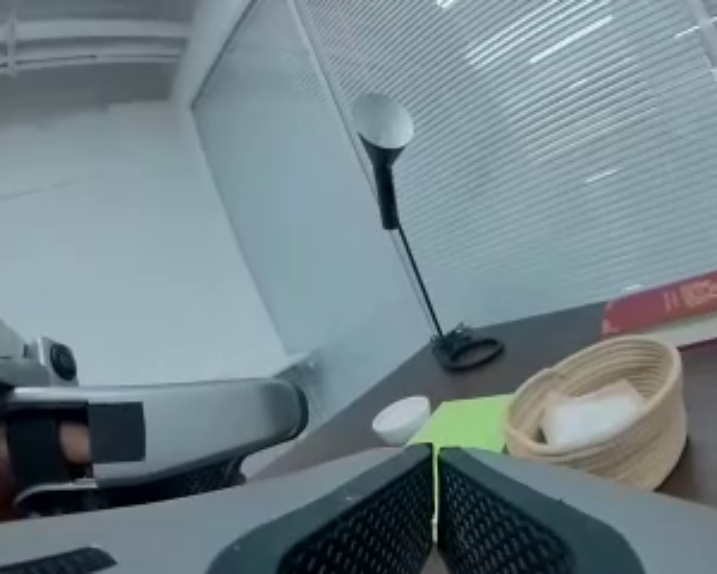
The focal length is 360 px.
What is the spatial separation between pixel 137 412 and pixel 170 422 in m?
0.011

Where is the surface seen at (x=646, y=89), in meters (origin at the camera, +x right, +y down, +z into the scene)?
(0.616, -0.439, 0.567)

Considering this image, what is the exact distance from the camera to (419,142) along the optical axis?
1034mm

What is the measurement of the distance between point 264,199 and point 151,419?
1719 millimetres

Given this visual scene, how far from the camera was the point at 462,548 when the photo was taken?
0.090 meters

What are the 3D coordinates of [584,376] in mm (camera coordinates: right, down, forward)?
(259, 110, 363)

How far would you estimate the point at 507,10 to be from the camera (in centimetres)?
71.7

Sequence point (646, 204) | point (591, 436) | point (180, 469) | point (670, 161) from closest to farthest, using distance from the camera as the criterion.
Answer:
1. point (180, 469)
2. point (591, 436)
3. point (670, 161)
4. point (646, 204)

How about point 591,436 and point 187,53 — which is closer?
point 591,436

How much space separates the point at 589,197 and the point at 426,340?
2.477ft

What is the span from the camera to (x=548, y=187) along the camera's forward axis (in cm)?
80.8

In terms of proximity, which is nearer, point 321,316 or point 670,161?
point 670,161

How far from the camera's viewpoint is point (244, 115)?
1.639m

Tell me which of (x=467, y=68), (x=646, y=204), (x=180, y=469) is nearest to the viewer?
(x=180, y=469)

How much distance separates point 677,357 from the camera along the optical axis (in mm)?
261

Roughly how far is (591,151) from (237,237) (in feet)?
5.895

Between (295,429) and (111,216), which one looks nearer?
(295,429)

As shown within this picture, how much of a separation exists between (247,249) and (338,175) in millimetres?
862

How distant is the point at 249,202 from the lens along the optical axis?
181.9 centimetres

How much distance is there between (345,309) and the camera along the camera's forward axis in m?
1.557

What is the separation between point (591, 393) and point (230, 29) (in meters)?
1.981

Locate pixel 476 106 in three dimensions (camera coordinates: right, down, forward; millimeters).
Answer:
(306, -492, 871)

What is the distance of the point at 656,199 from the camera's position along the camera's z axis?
24.83 inches
